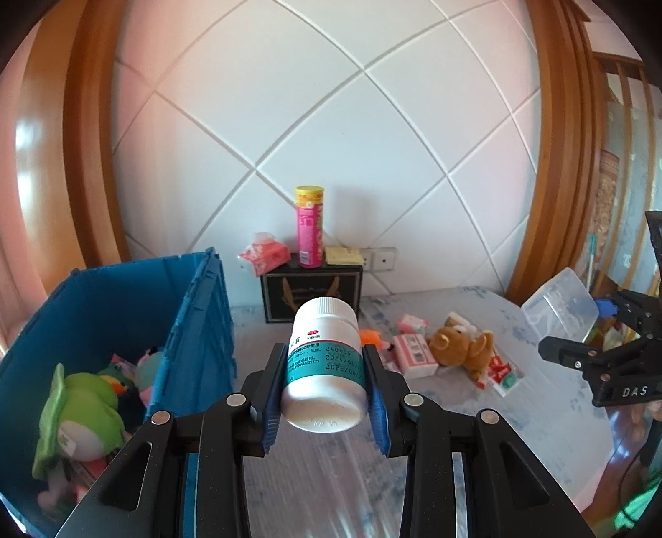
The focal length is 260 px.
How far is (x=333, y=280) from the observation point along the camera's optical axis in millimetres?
701

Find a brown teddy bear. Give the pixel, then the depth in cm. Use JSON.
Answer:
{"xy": [460, 345], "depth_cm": 54.9}

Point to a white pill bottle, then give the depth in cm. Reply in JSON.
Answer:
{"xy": [324, 366], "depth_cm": 8.8}

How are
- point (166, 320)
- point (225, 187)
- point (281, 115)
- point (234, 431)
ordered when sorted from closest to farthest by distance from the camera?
1. point (234, 431)
2. point (166, 320)
3. point (281, 115)
4. point (225, 187)

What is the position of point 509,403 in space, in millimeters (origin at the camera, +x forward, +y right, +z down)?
(473, 458, 332)

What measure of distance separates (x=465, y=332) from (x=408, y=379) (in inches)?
7.49

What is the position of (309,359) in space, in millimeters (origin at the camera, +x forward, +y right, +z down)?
(92, -8, 34)

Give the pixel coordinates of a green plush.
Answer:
(80, 416)

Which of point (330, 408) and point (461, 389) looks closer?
point (330, 408)

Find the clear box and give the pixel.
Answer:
[561, 307]

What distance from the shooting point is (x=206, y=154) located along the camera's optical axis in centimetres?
60.8

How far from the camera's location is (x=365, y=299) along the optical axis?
88.8cm

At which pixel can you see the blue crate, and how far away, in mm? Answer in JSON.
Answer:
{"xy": [193, 332], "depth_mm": 288}

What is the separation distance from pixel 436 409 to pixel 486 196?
986 millimetres

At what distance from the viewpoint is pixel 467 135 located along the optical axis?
2.302 feet

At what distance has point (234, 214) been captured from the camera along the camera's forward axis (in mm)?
704

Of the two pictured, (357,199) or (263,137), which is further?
(357,199)

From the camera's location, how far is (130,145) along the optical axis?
525 mm

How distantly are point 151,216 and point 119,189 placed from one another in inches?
6.15

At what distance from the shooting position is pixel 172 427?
0.058m

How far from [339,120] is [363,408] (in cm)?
72.1

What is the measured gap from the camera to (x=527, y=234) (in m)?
0.841
